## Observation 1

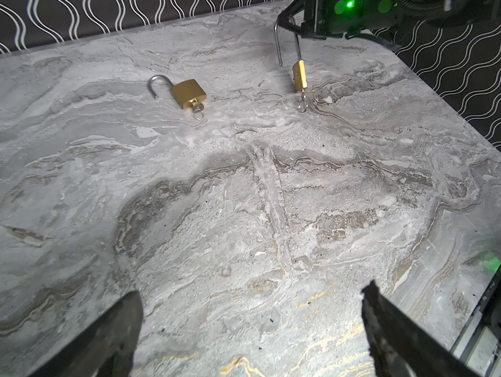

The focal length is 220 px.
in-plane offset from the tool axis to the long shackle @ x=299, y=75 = right: 0.093 metres, up: 0.054 metres
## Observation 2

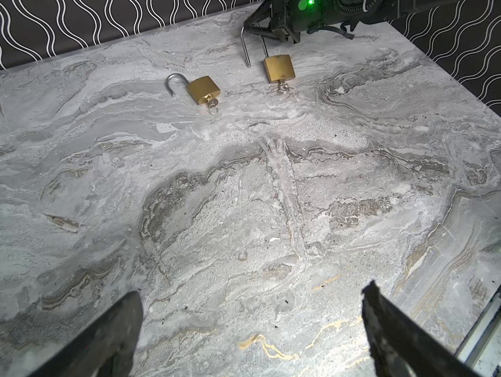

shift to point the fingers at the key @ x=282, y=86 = right: 0.065 metres, up: 0.032 metres
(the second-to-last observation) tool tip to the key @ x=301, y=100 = 0.424 metres
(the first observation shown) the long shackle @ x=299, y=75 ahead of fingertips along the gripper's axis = 0.396 metres
